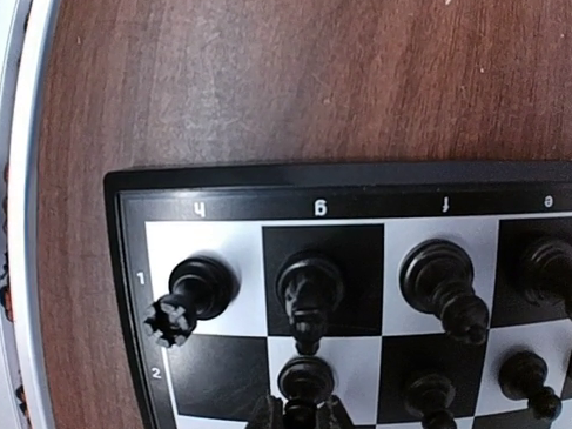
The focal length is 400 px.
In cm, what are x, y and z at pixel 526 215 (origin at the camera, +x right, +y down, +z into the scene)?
(6.4, 0.1, 9.4)

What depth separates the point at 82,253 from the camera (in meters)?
0.129

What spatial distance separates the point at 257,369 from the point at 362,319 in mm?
34

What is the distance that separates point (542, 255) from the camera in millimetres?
88

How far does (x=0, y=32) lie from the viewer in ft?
0.388

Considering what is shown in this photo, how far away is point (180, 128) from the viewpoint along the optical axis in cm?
11.8

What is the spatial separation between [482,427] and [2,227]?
18.9 centimetres

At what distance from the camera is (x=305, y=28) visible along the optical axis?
0.357ft

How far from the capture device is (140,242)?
0.107m

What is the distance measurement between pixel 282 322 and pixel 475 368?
0.192 ft

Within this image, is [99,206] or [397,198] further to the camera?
[99,206]

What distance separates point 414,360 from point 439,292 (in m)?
0.031

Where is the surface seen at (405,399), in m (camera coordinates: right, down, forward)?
(0.034, 0.053, 0.103)

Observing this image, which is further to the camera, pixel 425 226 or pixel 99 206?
pixel 99 206

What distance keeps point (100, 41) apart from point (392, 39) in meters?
0.095

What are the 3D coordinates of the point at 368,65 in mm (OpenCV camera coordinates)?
(24, -43, 109)

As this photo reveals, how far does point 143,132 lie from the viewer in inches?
4.69

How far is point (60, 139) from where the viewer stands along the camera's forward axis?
123 millimetres

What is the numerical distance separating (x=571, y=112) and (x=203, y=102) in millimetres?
118

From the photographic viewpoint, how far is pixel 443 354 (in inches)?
4.04

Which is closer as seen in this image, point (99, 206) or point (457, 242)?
point (457, 242)
